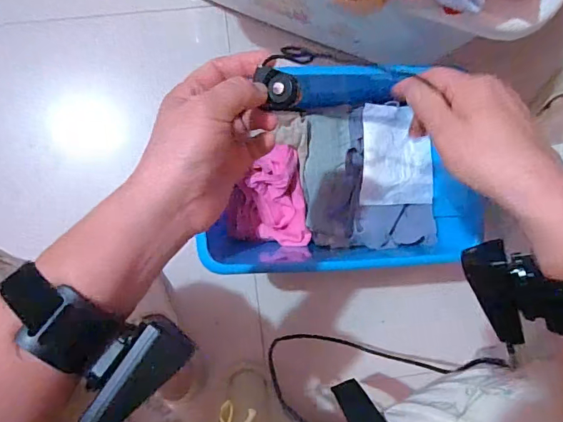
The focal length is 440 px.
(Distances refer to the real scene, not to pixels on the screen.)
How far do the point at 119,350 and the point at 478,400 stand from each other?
0.943 feet

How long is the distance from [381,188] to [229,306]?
11.15 inches

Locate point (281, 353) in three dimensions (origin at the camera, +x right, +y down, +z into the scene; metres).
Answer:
(-0.001, 0.217, 0.676)

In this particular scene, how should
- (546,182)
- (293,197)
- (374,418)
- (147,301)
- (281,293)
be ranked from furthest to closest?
(281,293) → (293,197) → (147,301) → (374,418) → (546,182)

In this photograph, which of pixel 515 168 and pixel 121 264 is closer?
pixel 121 264

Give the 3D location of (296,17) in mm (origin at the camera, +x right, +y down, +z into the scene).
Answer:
(19, -262, 596)

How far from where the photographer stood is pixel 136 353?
0.25 meters

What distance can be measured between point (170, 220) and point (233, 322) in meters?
0.43

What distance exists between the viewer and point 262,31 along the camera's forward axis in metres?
0.66

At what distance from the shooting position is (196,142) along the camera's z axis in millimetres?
257

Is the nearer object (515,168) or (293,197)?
(515,168)

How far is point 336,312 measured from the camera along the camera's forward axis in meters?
0.69

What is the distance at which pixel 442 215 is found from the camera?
56.2 centimetres

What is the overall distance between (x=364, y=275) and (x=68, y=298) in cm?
52.2

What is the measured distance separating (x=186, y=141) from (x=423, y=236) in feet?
1.29

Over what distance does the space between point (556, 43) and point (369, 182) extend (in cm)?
45.1

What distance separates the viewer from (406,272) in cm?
67.9

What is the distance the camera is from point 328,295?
2.256ft

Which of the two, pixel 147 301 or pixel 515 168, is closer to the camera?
pixel 515 168

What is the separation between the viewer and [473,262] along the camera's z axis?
0.32 m

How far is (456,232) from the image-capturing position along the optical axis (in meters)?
0.55

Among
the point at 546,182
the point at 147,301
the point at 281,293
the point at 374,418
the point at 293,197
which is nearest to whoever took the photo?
the point at 546,182

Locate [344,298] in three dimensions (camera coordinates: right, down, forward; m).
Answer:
(0.097, 0.136, 0.688)
